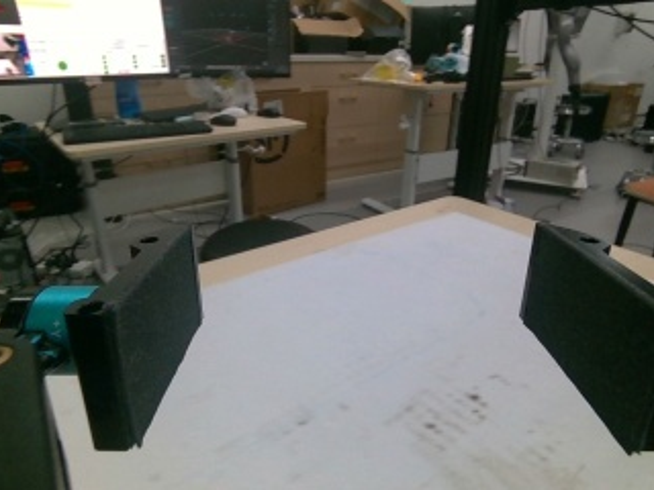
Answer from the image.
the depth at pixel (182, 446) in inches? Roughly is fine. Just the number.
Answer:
11
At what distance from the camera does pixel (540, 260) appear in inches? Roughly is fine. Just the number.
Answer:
4
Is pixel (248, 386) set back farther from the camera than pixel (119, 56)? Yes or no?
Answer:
no
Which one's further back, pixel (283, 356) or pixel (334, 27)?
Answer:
pixel (334, 27)
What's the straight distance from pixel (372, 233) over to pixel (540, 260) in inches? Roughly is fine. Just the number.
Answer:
21
